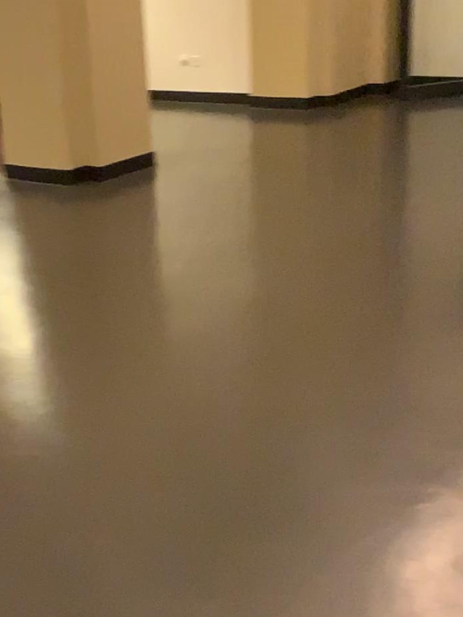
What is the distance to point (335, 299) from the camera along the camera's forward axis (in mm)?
4170

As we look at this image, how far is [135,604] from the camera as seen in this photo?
2.33 m

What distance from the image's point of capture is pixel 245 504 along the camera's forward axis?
2.73 metres

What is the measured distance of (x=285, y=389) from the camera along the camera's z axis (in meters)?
3.40

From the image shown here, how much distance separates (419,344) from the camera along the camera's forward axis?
144 inches

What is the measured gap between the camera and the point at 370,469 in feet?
9.41

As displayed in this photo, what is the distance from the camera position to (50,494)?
2.81m

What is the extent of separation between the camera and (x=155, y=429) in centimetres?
316
